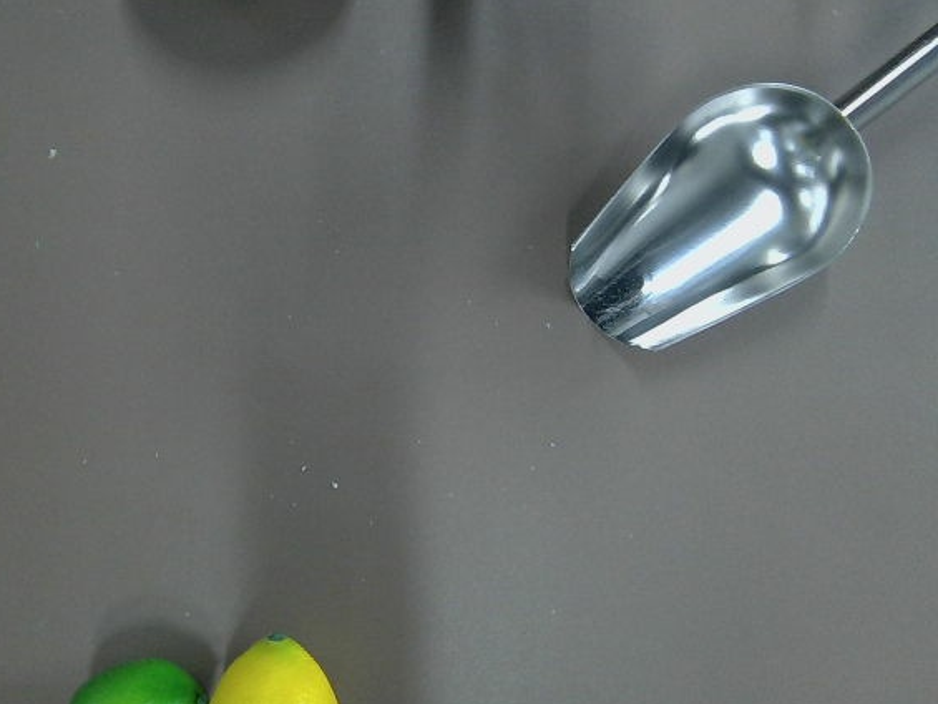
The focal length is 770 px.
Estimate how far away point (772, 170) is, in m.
0.38
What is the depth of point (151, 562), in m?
0.42
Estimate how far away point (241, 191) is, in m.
0.43
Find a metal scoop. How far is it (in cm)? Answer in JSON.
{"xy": [751, 198], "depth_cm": 37.9}
